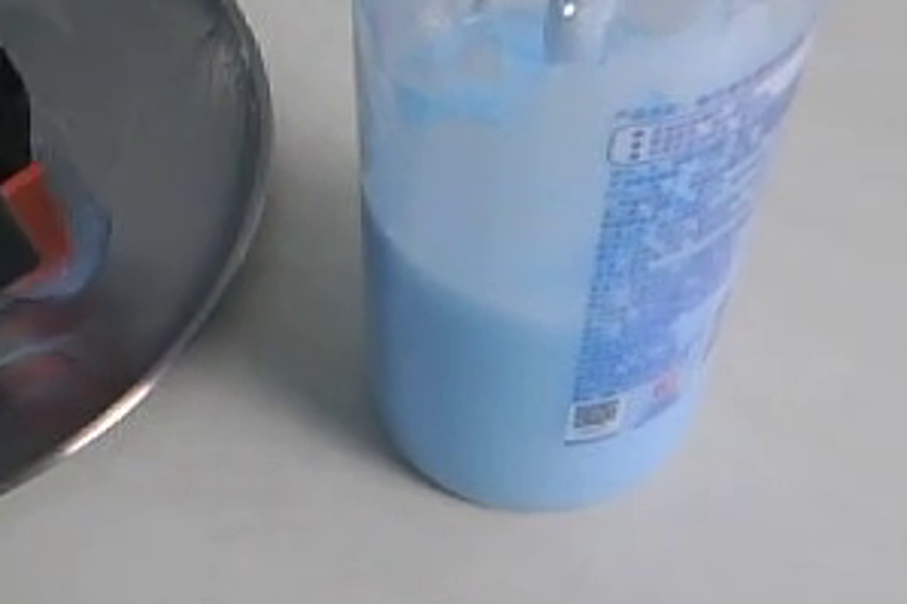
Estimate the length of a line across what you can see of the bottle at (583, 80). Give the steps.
Real span ~ 8.0 cm
Edge pixels: (359, 80), (796, 80)
Apparent span = 796 - 359 = 437 px
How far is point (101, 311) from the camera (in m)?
0.400
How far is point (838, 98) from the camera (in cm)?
44.7
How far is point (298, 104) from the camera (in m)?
0.448
